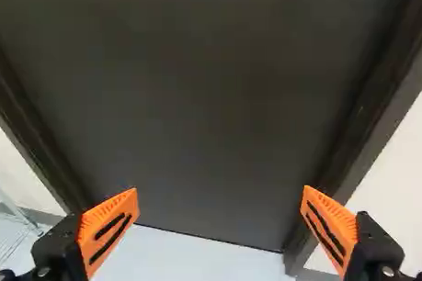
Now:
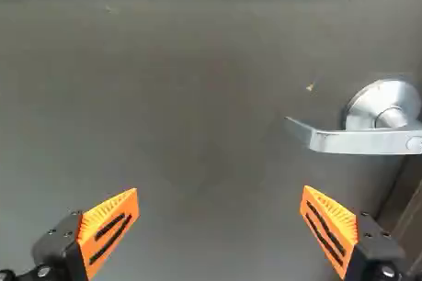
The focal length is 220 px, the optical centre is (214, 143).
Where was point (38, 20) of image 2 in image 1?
out of view
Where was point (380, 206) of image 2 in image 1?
[371, 62]
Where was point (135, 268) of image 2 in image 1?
[171, 113]
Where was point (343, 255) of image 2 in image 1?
on the gripper
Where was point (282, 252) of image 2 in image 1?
[284, 107]
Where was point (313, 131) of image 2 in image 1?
out of view
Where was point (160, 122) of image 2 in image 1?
out of view
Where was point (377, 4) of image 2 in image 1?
out of view
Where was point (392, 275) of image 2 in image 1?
on the gripper
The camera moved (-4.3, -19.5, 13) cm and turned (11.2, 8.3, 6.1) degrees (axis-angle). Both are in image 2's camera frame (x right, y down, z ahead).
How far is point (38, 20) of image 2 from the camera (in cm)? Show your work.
Match in image 1: out of view, so can't triangulate
Depth by eye ≈ 24.2 cm
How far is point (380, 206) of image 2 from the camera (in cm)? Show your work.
Match in image 1: (371, 62)
Lens distortion: small
With the camera's turn undone = (371, 62) rotated by (-11.2, -8.3, -6.1) degrees = (315, 100)
Parallax in y = 100 − 206 = -106 px
Pixels from centre = 100 − 143 = -43 px
Depth = (focal length × move down − pixels from centre × move ahead) / parallax = (220 × (-19.5) − (-43) × 13) / (-106) = (-4290 − (-559)) / (-106) = -3731 / (-106) = 35.2 cm
